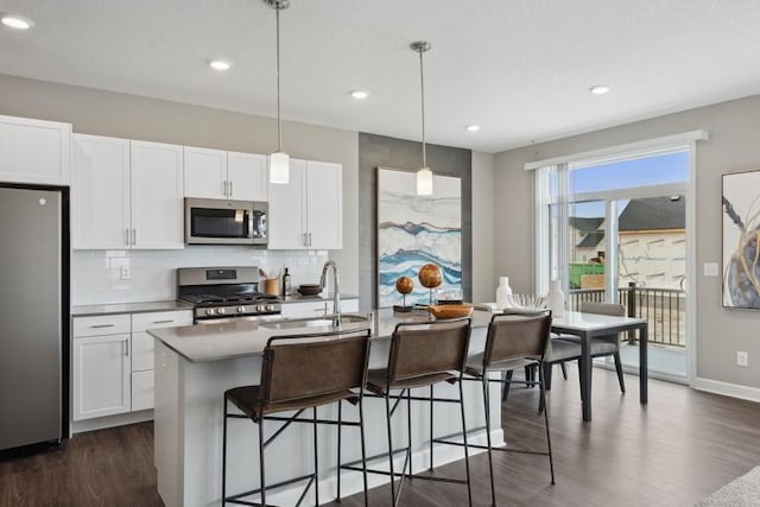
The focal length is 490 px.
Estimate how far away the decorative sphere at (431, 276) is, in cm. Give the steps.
Opposite edges: (430, 263), (430, 289)
Physical size ~ 16.0 cm
Size in the image = 289 - 263 = 26 px
Distance from the camera = focal length * physical size / size in the image = 490 * 16.0 / 26 = 301.5 cm
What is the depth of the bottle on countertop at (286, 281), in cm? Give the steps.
Opposite edges: (286, 267), (286, 296)
Physical size ~ 29.5 cm
Size in the image = 296 - 267 = 29 px
Distance from the camera = focal length * physical size / size in the image = 490 * 29.5 / 29 = 498.4 cm
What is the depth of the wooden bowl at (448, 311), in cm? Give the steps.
Opposite edges: (429, 311), (473, 309)
Physical size ~ 26.2 cm
Size in the image = sqrt((473 - 429)**2 + (311 - 309)**2) = 44 px
Distance from the camera = focal length * physical size / size in the image = 490 * 26.2 / 44 = 291.8 cm
